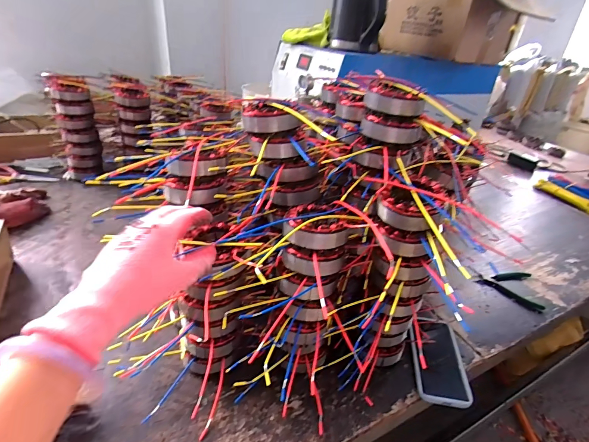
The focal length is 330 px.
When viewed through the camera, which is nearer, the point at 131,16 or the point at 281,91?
the point at 281,91

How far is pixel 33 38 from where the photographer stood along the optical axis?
164.6 cm

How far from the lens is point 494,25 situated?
2.977ft

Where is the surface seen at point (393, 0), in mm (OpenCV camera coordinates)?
(309, -681, 1011)

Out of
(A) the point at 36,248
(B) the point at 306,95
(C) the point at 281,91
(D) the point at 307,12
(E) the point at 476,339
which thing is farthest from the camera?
(D) the point at 307,12

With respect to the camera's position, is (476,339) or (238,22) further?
(238,22)

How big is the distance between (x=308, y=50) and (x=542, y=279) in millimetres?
880

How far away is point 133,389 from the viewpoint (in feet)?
1.643

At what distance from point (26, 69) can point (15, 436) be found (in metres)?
2.026

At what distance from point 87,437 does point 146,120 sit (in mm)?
805

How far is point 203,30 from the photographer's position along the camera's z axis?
56.31 inches

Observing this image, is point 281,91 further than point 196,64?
No

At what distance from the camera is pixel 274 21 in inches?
53.99

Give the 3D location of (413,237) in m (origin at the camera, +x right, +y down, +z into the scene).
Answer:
(0.154, 0.022, 0.419)

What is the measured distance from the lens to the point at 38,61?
1699 mm

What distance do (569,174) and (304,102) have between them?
4.403ft

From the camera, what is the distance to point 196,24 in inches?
55.57

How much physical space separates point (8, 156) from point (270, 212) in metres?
1.053

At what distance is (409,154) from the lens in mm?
489

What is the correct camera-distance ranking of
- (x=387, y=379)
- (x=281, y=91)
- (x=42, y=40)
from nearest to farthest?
(x=387, y=379) → (x=281, y=91) → (x=42, y=40)

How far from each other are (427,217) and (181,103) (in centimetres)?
85.8

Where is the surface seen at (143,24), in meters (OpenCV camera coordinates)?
(-0.810, -1.071, 1.883)

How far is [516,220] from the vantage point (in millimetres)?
1073
